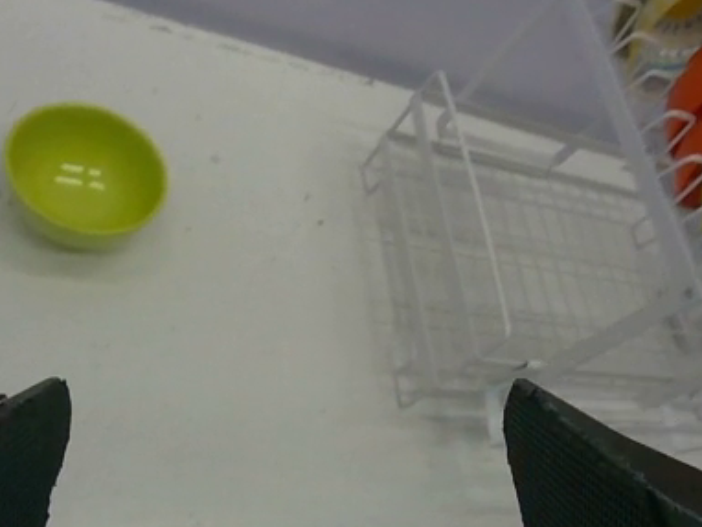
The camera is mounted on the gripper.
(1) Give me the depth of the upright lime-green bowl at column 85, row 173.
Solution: 53.0 cm.
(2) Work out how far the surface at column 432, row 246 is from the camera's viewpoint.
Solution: 71.1 cm.
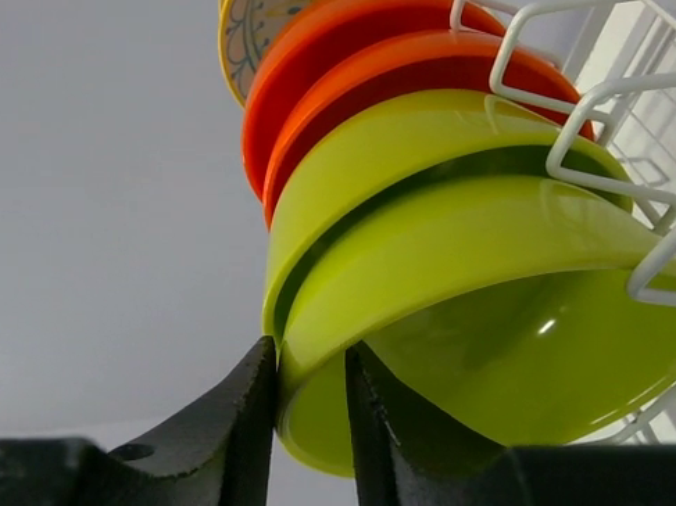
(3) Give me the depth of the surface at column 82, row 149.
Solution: 53.0 cm.
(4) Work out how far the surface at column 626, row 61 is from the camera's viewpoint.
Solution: 40.2 cm.
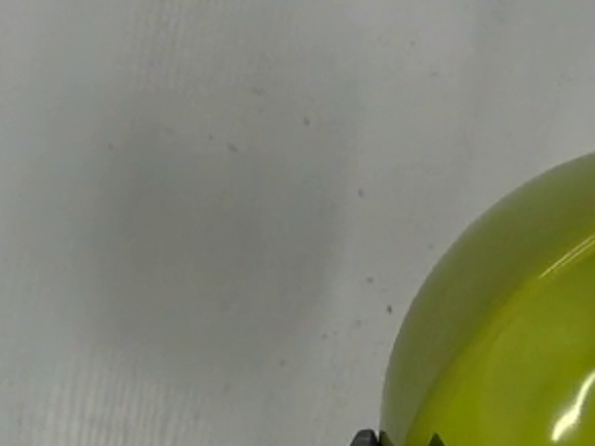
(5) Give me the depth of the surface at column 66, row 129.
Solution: 29.3 cm.
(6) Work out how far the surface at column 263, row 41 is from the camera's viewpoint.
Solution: 32.1 cm.
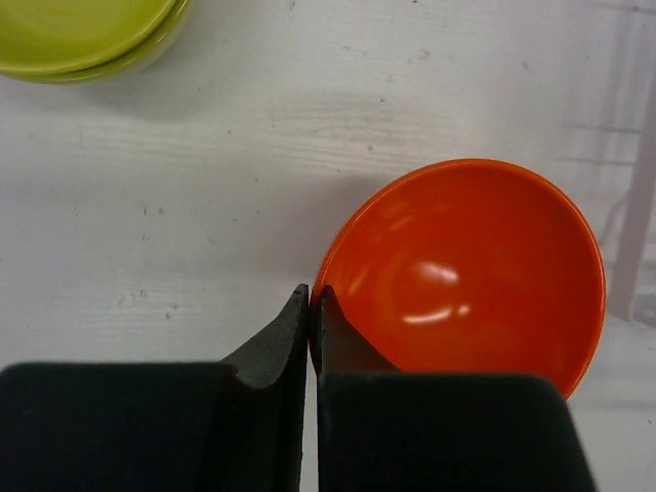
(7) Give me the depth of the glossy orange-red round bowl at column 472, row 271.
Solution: 17.1 cm.
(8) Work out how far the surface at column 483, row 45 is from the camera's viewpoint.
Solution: 21.9 cm.
